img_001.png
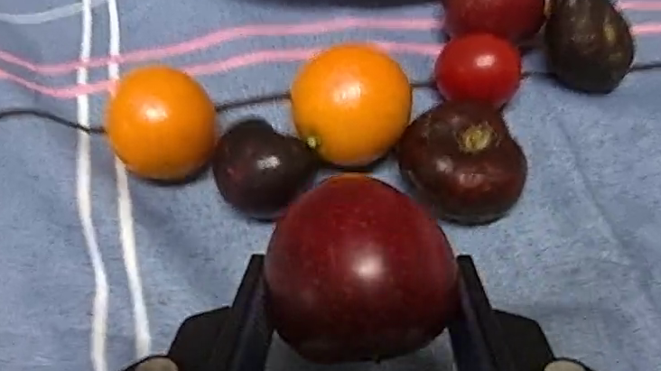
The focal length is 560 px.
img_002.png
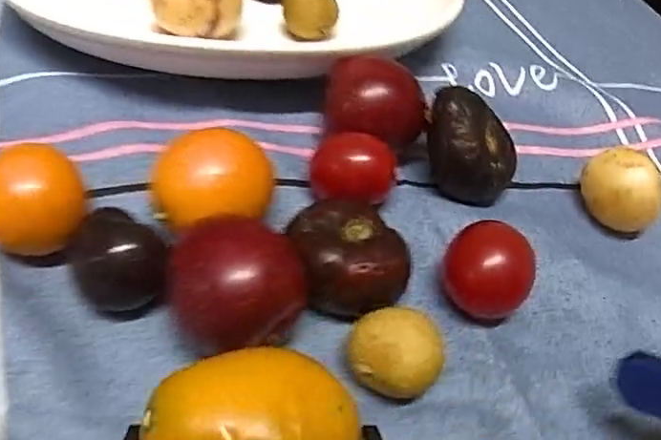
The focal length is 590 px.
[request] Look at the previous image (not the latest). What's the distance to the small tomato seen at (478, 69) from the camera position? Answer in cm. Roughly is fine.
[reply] About 18 centimetres.
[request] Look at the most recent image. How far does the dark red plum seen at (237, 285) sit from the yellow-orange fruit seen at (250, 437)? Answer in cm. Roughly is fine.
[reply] About 5 centimetres.
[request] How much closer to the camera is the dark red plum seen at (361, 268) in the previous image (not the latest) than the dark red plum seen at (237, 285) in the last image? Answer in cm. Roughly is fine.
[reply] 5 centimetres.
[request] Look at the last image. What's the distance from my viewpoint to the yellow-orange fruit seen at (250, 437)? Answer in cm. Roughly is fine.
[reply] About 10 centimetres.
